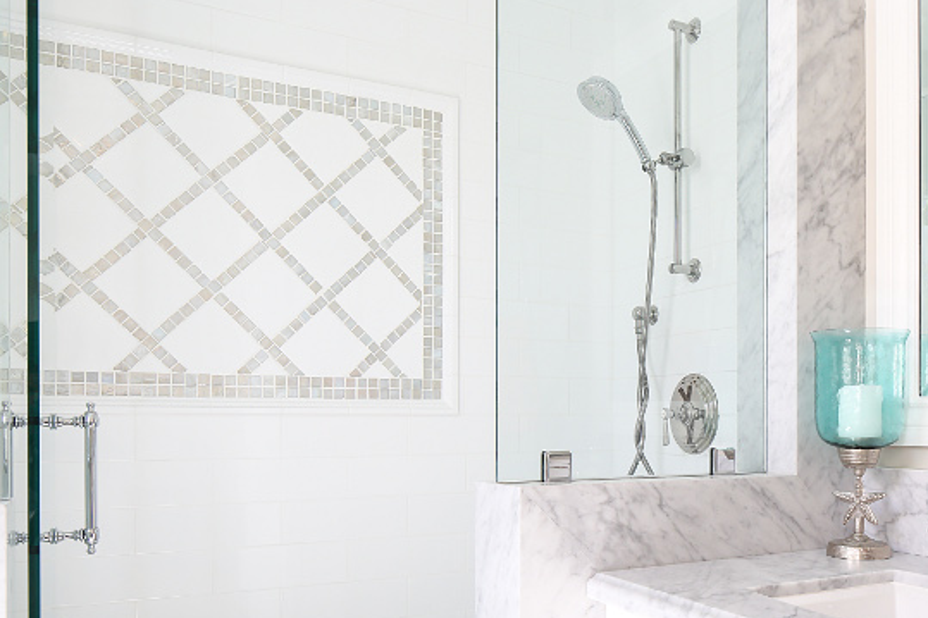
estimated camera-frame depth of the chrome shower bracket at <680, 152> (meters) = 2.0
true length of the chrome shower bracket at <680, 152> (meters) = 0.4
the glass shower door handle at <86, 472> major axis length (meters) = 0.2
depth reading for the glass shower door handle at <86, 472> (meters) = 2.0
